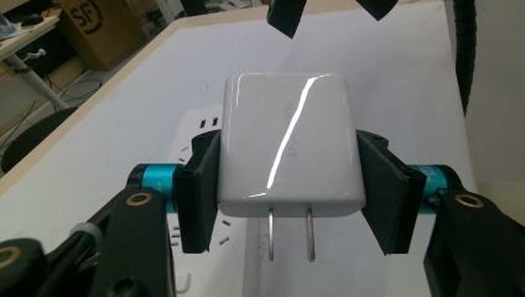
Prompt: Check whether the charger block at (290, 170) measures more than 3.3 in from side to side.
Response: No

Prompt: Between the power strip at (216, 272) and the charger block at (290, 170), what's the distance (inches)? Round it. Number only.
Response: 5

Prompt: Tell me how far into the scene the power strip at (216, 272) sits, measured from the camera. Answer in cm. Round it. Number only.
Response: 17

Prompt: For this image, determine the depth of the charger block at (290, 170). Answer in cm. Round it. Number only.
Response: 7

